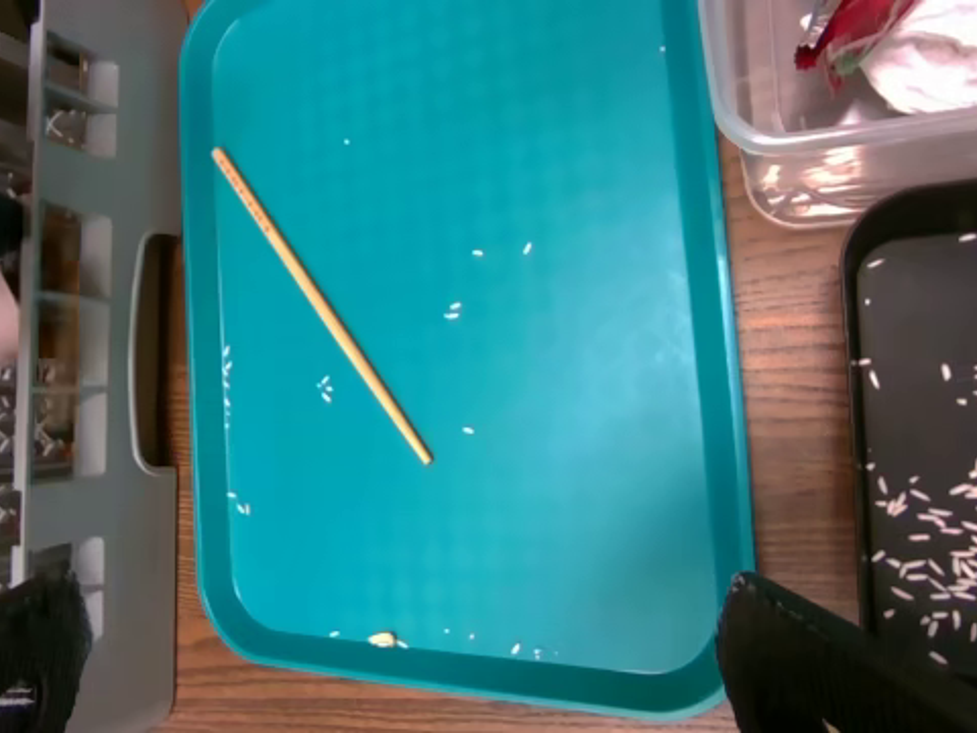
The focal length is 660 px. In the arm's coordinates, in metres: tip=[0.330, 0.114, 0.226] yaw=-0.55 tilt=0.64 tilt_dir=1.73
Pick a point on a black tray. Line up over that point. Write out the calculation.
Black tray: at (955, 292)
Going straight down, the gripper lands at: (623, 460)
Gap right in the picture ≈ 0.121 m
Gap up in the picture ≈ 0.070 m
Picture right, in the arm's axes = (cos(yaw), sin(yaw)) = (cos(-0.55), sin(-0.55)) = (0.853, -0.523)
Picture up, in the arm's axes = (-sin(yaw), cos(yaw)) = (0.523, 0.853)
Move = gap right × picture right + gap up × picture up = 0.121 × (0.853, -0.523) + 0.070 × (0.523, 0.853) = (0.140, -0.004) m
Goal = tip + move = (0.330, 0.114) + (0.140, -0.004) = (0.470, 0.110) m
Length of the move = √(0.140² + (-0.004)²) = 0.140 m
Lined up already (within 0.02 m)? 0.140 ≥ 0.02, so no
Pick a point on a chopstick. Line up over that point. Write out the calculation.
Chopstick: at (279, 245)
Going straight down, the gripper lands at: (623, 460)
Gap right in the picture ≈ -0.196 m
Gap up in the picture ≈ 0.118 m
Picture right, in the arm's axes = (cos(yaw), sin(yaw)) = (cos(-0.55), sin(-0.55)) = (0.853, -0.523)
Picture up, in the arm's axes = (-sin(yaw), cos(yaw)) = (0.523, 0.853)
Move = gap right × picture right + gap up × picture up = -0.196 × (0.853, -0.523) + 0.118 × (0.523, 0.853) = (-0.105, 0.203) m
Goal = tip + move = (0.330, 0.114) + (-0.105, 0.203) = (0.225, 0.317) m
Length of the move = √((-0.105)² + 0.203²) = 0.229 m
Lined up already (within 0.02 m)? 0.229 ≥ 0.02, so no
